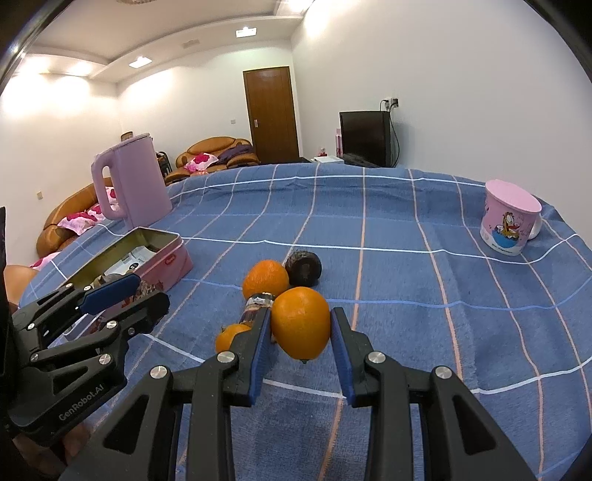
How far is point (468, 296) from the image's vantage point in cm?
18.3

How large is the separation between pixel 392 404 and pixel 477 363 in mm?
137

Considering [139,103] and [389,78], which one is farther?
[139,103]

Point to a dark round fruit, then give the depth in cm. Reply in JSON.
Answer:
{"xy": [303, 268], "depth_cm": 22.0}

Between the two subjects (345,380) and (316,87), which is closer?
(345,380)

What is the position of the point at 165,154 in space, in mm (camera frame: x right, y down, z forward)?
(-2500, -1876, 3434)

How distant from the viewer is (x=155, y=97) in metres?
2.896

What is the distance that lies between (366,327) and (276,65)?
4.790 metres

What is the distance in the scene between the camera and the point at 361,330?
0.177 metres

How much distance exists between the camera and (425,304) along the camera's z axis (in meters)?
0.186

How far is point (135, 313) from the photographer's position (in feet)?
0.367

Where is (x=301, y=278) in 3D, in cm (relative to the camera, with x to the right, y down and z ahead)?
(0.3, 2.3, 22.3)

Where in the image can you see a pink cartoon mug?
[509, 224]

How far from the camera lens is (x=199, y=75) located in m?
2.942

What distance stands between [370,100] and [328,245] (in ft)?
6.312

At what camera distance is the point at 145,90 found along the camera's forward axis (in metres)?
2.725

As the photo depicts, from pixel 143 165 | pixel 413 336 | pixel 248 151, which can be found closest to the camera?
pixel 413 336

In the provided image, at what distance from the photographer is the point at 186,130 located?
134.99 inches

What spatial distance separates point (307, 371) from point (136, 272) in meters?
0.205
